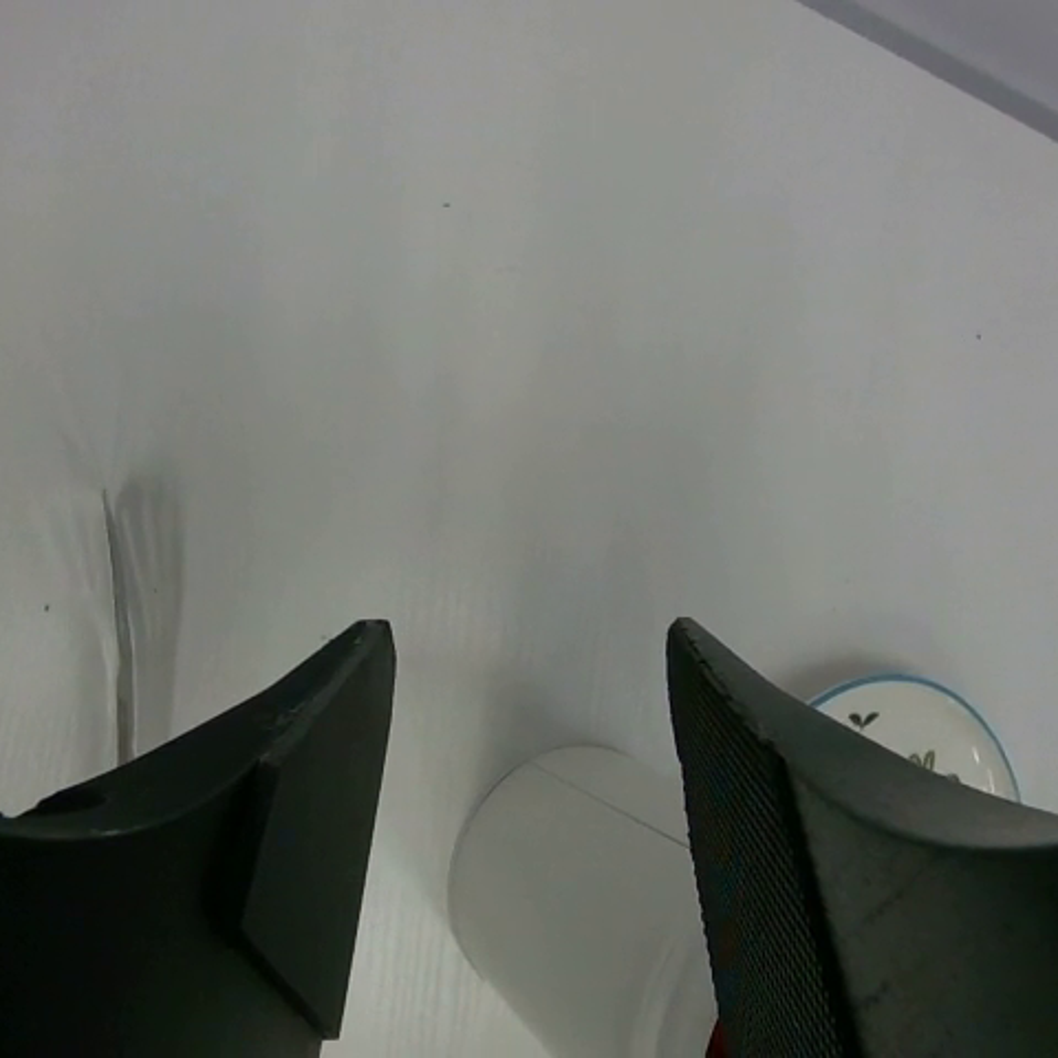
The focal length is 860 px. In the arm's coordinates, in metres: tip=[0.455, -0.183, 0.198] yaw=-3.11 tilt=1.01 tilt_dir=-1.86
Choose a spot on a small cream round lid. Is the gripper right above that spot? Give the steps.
Small cream round lid: at (915, 717)
Spot straight below the gripper: (308, 609)
Offset right in the picture ~ 0.294 m
Offset up in the picture ~ -0.057 m
Picture right, in the arm's axes = (cos(yaw), sin(yaw)) = (cos(-3.11), sin(-3.11)) = (-1.000, -0.032)
Picture up, in the arm's axes = (-sin(yaw), cos(yaw)) = (0.032, -1.000)
Move = offset right * picture right + offset up * picture up = 0.294 * (-1.000, -0.032) + (-0.057) * (0.032, -1.000) = (-0.296, 0.048) m
New position = tip + move = (0.455, -0.183) + (-0.296, 0.048) = (0.159, -0.135) m
Distance to move = sqrt((-0.296)**2 + 0.048**2) = 0.300 m
Lined up (within 0.02 m)? 0.300 >= 0.02, so no
